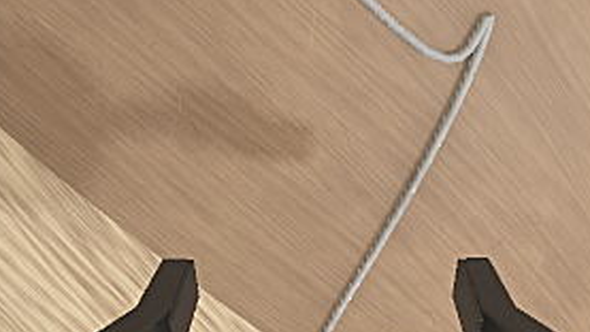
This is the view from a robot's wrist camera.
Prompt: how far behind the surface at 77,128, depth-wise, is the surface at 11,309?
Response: ~3.9 centimetres.

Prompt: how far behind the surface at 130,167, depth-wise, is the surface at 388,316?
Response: ~3.6 centimetres.

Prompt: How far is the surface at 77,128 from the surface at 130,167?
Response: ~2.8 centimetres.

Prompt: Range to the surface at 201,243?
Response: ~24.0 centimetres.

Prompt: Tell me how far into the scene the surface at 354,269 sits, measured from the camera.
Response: ~24.8 centimetres.

